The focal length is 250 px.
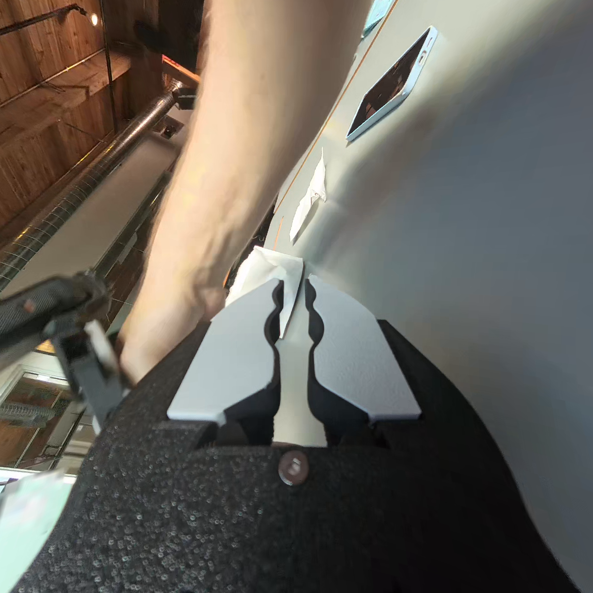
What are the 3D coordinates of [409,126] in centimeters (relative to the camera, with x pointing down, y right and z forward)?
(-17.1, 11.4, 25.0)

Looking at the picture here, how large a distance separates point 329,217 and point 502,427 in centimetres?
32.1

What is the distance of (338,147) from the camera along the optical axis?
468mm

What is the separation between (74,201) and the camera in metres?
2.99

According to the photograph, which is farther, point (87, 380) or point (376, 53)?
point (376, 53)

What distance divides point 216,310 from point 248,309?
0.380 ft

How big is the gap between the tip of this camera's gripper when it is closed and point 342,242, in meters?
0.17

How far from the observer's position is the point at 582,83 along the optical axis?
0.378 feet

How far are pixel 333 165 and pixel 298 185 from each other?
28.2cm

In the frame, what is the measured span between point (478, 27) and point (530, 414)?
11.61 inches

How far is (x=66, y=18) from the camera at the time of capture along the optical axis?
9.697 ft

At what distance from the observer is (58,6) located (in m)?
2.81

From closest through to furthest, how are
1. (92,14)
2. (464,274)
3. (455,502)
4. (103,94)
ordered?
(455,502) < (464,274) < (92,14) < (103,94)

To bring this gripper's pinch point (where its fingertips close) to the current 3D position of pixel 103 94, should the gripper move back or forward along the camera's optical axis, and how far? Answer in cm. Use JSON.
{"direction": "forward", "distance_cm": 387.7}

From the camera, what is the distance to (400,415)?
6.3cm

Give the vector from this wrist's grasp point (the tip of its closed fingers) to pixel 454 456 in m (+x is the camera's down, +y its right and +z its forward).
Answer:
(0.044, 0.035, -0.089)

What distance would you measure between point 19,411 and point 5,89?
3.86 metres

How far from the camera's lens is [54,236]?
356.1 centimetres

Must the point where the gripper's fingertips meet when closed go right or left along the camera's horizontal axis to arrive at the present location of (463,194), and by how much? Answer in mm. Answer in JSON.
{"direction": "right", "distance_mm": 105}

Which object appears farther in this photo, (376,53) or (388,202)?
(376,53)

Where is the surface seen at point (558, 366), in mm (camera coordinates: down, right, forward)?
(25, 92, 88)

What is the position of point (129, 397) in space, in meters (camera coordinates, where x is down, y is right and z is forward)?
(0.027, -0.046, 0.068)

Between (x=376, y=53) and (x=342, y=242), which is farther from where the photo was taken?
(x=376, y=53)

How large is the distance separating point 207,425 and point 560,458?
0.11 metres

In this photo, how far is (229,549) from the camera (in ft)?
0.13

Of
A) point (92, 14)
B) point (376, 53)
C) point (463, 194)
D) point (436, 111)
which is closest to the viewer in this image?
point (463, 194)

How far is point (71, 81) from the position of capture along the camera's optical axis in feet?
10.52
